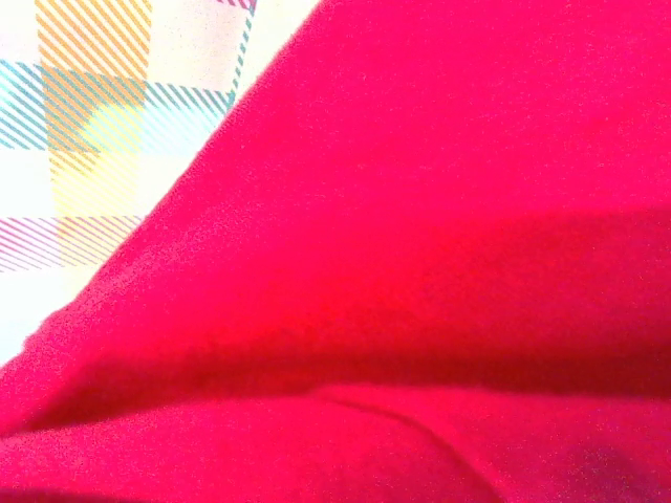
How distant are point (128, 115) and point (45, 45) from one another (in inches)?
3.53

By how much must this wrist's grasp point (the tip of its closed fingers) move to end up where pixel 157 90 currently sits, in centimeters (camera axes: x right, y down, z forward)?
(-18.0, -20.3, 33.0)

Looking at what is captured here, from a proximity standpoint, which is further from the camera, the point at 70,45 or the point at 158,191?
the point at 158,191

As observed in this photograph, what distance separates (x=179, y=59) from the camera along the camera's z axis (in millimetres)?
411

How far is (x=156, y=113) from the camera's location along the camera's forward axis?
17.31 inches

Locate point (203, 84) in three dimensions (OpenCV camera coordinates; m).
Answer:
(-0.136, -0.181, 0.440)

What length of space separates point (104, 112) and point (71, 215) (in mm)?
140

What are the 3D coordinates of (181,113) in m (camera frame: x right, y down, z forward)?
(-0.164, -0.154, 0.452)

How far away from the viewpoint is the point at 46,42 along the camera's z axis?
0.353 meters

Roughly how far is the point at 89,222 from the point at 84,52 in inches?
8.07

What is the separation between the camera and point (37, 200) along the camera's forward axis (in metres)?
0.448

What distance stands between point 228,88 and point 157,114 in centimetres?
8.1

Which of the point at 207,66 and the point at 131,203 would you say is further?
the point at 131,203

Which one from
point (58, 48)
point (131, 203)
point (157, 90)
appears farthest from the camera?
point (131, 203)

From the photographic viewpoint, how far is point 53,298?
55.7cm

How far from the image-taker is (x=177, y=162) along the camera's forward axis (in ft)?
1.619

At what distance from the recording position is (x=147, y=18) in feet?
1.223

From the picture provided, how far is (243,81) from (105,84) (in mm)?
133

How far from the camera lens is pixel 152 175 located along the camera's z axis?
0.491m

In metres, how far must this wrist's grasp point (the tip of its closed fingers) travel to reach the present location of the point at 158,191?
0.483

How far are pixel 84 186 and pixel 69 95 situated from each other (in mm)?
107

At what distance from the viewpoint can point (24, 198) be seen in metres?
0.441

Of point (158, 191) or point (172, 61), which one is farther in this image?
point (158, 191)

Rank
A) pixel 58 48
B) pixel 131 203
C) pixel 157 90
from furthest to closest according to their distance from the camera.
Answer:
1. pixel 131 203
2. pixel 157 90
3. pixel 58 48

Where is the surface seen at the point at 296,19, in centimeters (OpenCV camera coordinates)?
(-2.7, -18.2, 31.9)
